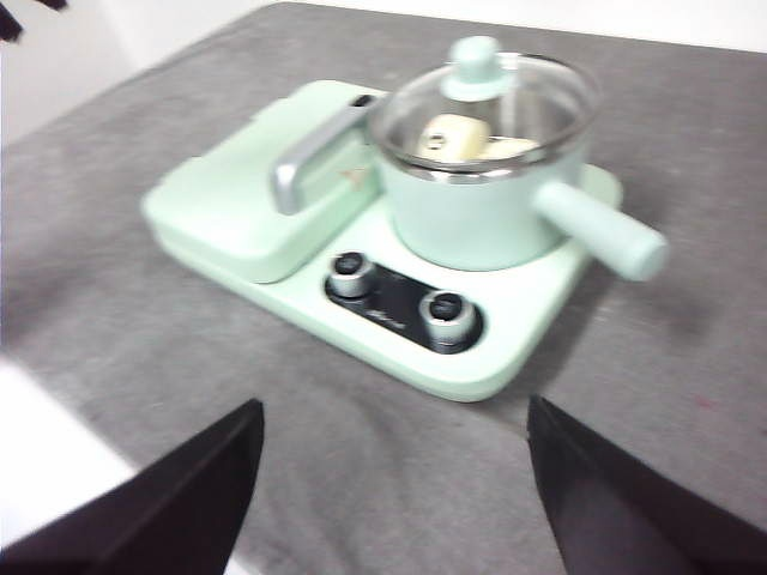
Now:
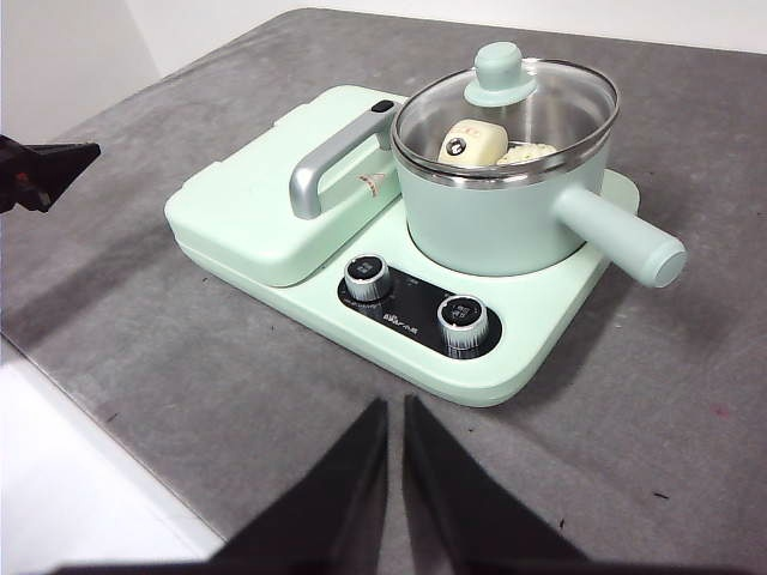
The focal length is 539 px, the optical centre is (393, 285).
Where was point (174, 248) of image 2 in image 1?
[154, 245]
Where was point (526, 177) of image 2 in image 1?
[508, 172]
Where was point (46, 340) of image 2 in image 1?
[26, 339]
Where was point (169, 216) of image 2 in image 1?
[148, 212]
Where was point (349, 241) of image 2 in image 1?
[332, 237]
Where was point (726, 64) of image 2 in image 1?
[704, 59]
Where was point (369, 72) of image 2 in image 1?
[350, 67]
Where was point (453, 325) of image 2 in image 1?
[439, 320]
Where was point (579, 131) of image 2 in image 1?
[558, 125]
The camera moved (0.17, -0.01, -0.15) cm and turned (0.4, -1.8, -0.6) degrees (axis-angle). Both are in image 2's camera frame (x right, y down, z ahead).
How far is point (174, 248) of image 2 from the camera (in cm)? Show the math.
Same point in image 1: (154, 245)
Lens distortion: small
Corrected for the turn = (154, 245) rotated by (-0.4, 1.8, 0.6) degrees = (175, 247)
Parallax in x = 175 − 174 = 1 px, too small to triangulate
Estimated depth ≈ 58.1 cm
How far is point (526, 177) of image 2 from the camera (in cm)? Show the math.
Same point in image 1: (508, 172)
Lens distortion: small
Corrected for the turn = (508, 172) rotated by (-0.4, 1.8, 0.6) degrees = (527, 176)
Parallax in x = 527 − 526 = 1 px, too small to triangulate
Estimated depth ≈ 33.8 cm
